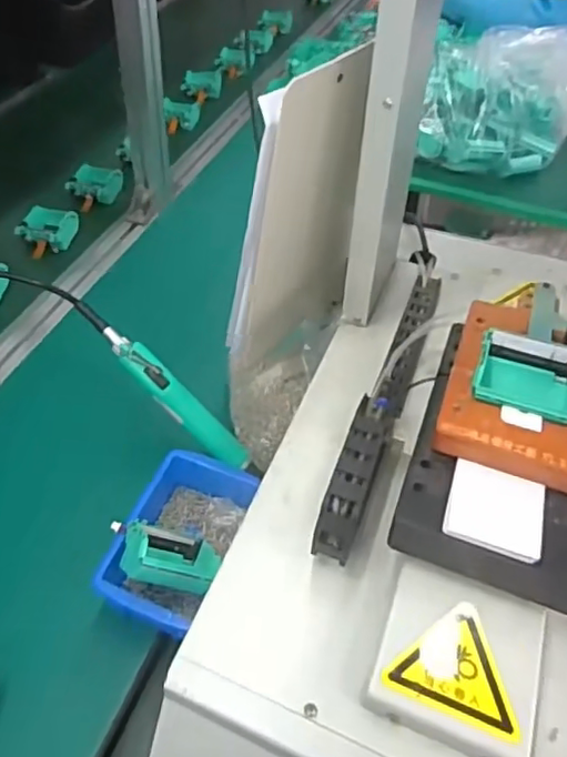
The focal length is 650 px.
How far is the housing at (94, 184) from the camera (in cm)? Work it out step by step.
Edges: (66, 181), (122, 190)
Physical span ≈ 9.0 cm
Span in the image = √((122 − 66)² + (190 − 181)²) = 57 px
Depth = focal length × physical span / span in the image = 650 × 9.0 / 57 = 102.6 cm
